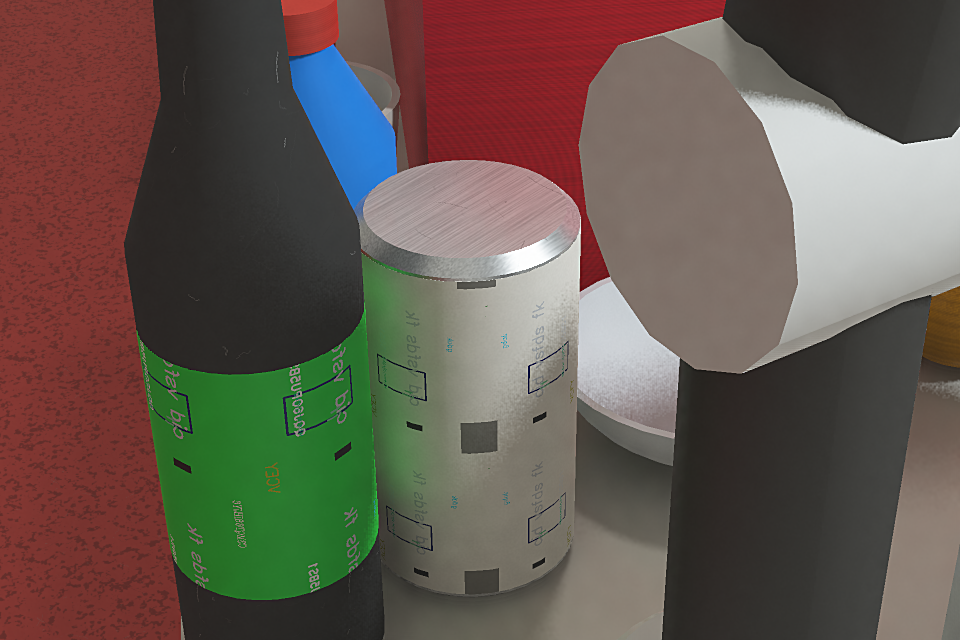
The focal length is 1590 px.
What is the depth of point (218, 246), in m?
0.38
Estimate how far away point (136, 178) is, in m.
2.10
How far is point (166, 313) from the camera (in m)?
0.39
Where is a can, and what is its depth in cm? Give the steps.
Position in the image: (472, 372)
Edges: (463, 160), (496, 594)
Apparent size = √((496 - 463)² + (594 - 160)²) = 435 px
True size ≈ 13.3 cm
Distance from the camera = focal length · true size / apparent size = 1590 · 13.3 / 435 = 48.6 cm
